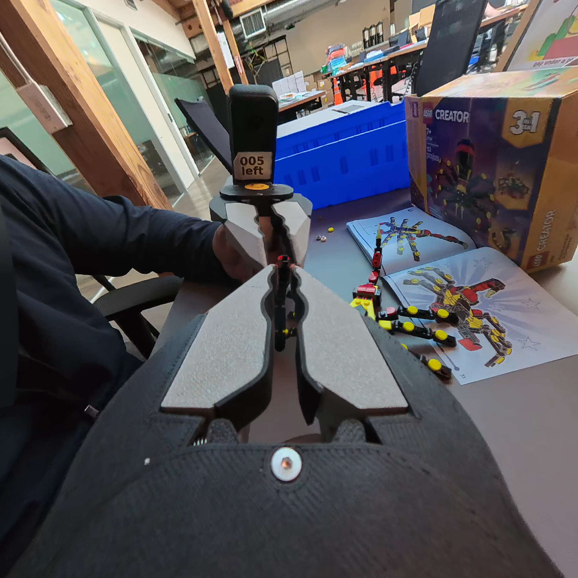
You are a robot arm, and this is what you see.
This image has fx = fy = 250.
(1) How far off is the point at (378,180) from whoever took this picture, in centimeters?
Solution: 42.3 centimeters
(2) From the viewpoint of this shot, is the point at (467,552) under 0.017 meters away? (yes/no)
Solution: no
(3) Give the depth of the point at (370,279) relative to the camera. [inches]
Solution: 10.3 inches
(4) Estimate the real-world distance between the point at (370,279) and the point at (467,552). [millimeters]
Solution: 235 millimeters
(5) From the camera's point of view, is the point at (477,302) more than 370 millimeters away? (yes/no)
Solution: no
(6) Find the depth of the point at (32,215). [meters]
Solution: 0.297 meters
